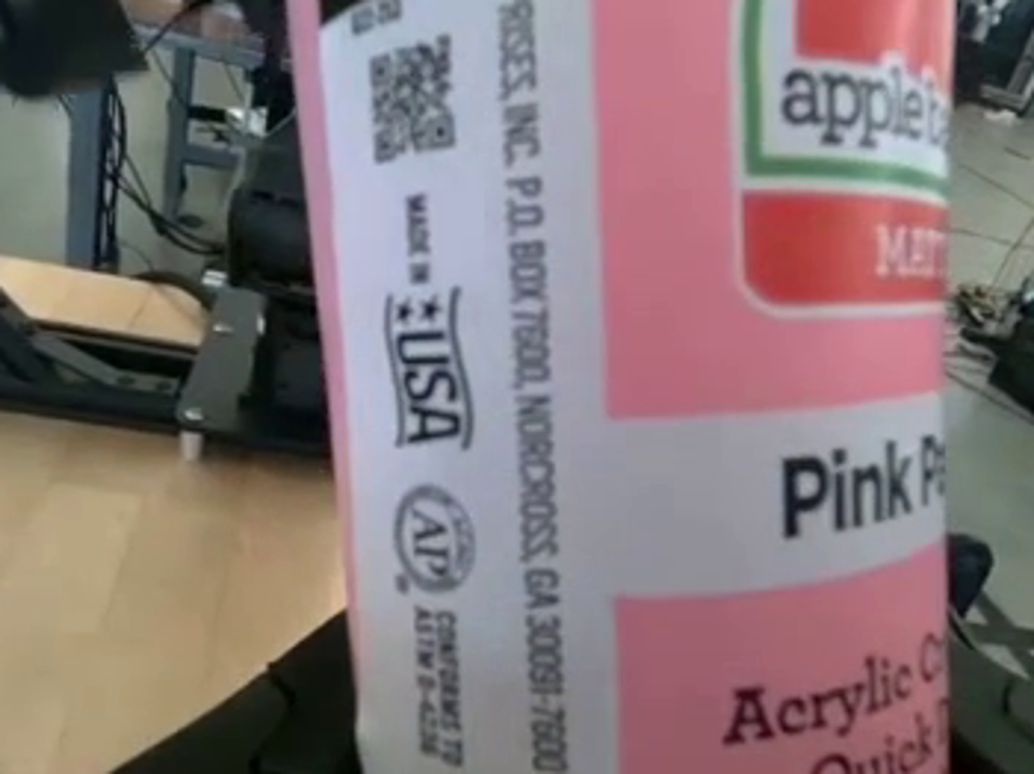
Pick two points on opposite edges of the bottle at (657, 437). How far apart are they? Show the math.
Actual size: about 3.9 cm
Opposite edges: (335, 437), (940, 437)
Apparent size = 940 - 335 = 605 px
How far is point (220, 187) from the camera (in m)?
2.889
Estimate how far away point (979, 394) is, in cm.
334.1
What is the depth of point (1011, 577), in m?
2.327
